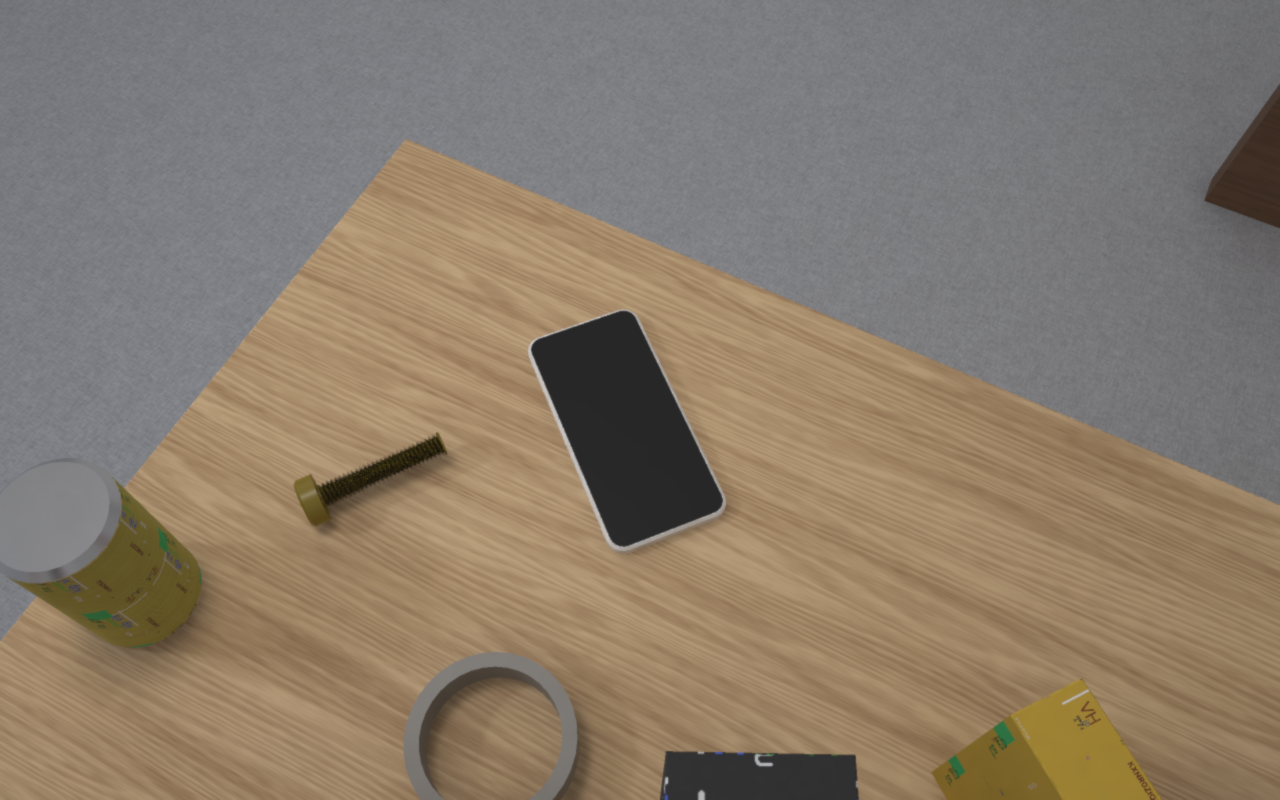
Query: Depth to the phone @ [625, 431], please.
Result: 26.8 inches
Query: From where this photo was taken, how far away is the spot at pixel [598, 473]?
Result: 26.3 inches
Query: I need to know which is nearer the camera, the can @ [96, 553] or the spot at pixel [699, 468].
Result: The can @ [96, 553]
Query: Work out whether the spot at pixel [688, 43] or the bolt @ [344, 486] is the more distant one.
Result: The spot at pixel [688, 43]
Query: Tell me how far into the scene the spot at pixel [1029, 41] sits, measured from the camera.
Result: 84.2 inches
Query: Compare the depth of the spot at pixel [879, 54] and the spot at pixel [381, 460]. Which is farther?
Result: The spot at pixel [879, 54]
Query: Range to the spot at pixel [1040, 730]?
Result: 18.2 inches
